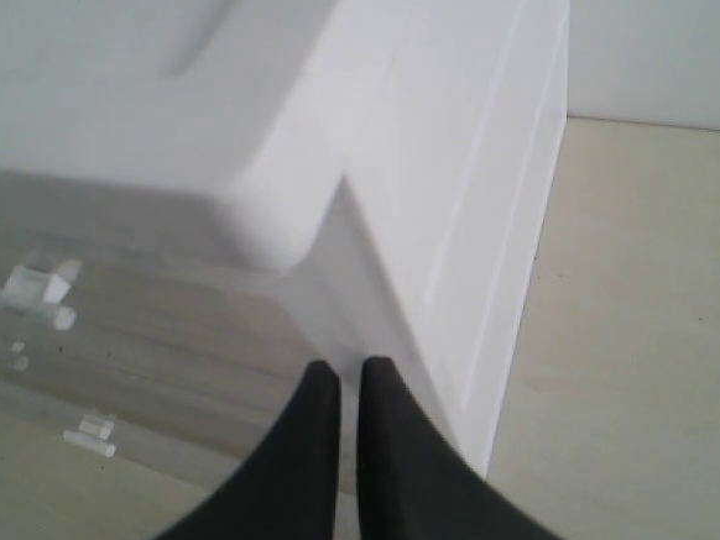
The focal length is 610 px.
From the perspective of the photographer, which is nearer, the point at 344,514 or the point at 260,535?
the point at 260,535

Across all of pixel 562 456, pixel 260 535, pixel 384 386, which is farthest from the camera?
pixel 562 456

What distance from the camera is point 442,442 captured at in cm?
8.8

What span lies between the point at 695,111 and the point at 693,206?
0.057 m

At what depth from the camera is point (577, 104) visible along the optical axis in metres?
0.360

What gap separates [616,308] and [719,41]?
0.139 m

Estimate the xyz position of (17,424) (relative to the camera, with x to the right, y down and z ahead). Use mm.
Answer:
(-199, 90, 359)

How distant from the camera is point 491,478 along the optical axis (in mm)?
275

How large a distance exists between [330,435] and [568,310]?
0.243m

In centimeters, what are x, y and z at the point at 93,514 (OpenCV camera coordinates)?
(-13.5, 12.3, 31.5)

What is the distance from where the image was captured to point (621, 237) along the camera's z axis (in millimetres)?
321

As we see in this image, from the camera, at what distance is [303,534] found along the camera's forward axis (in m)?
0.064

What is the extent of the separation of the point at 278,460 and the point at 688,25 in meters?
0.308

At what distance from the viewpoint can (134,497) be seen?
0.314 m

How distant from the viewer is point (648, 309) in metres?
0.297

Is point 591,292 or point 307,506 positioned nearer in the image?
point 307,506

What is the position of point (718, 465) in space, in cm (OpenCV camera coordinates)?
(14.4, 7.9, 25.4)

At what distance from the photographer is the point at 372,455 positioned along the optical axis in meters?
0.088

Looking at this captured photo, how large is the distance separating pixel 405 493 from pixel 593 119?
0.345 meters

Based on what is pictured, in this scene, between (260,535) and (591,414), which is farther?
(591,414)

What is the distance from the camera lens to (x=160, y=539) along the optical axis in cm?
6.3

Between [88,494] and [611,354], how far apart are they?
0.888 ft

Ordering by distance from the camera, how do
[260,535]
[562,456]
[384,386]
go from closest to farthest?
[260,535] < [384,386] < [562,456]
